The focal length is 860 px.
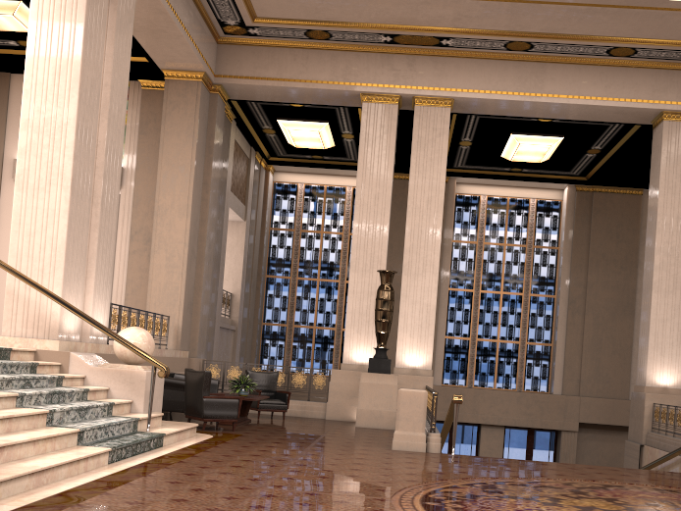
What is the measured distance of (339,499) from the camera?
6655 mm

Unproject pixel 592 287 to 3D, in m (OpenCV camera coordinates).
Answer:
(6.74, 0.87, 23.04)

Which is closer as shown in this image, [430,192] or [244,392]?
[244,392]

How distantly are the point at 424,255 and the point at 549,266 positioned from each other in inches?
324

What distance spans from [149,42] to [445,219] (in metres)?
10.6

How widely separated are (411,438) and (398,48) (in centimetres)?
872

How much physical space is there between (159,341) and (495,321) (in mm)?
11208

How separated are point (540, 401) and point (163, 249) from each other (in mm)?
11205

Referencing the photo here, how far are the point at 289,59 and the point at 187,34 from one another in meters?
2.62

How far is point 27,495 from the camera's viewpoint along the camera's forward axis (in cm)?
584

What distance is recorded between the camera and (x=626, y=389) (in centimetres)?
2261

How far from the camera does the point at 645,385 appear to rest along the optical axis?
53.0 ft

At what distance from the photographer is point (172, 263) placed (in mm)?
16339

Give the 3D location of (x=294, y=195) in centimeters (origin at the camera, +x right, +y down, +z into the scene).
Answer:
(-128, -166, 2460)

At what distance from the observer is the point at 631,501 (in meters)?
7.83

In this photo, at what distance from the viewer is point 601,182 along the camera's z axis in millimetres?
22951

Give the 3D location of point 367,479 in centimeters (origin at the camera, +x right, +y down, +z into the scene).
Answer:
(25, 211, 801)

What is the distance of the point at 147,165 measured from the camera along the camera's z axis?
683 inches

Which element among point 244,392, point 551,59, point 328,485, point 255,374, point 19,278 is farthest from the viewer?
point 551,59

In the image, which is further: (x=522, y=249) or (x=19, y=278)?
(x=522, y=249)

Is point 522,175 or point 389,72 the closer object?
point 389,72

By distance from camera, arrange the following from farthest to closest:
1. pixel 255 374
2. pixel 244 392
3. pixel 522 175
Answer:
pixel 522 175
pixel 255 374
pixel 244 392

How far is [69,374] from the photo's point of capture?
1032 cm
